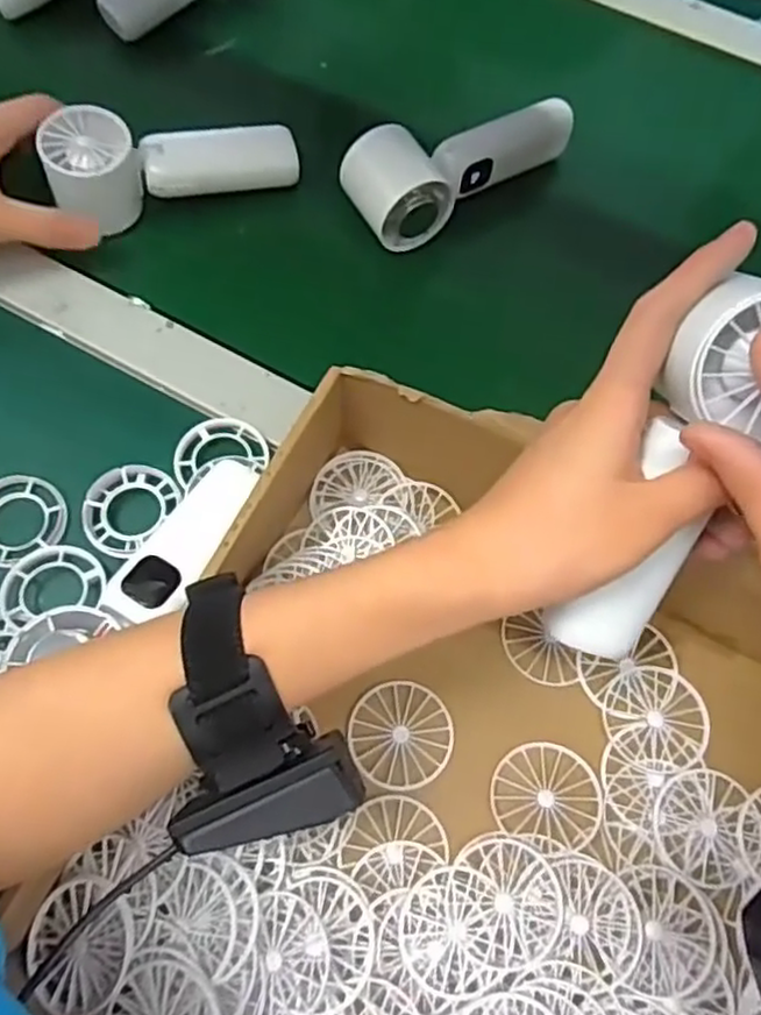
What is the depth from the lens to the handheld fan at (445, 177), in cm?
50.4
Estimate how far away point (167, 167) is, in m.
0.47
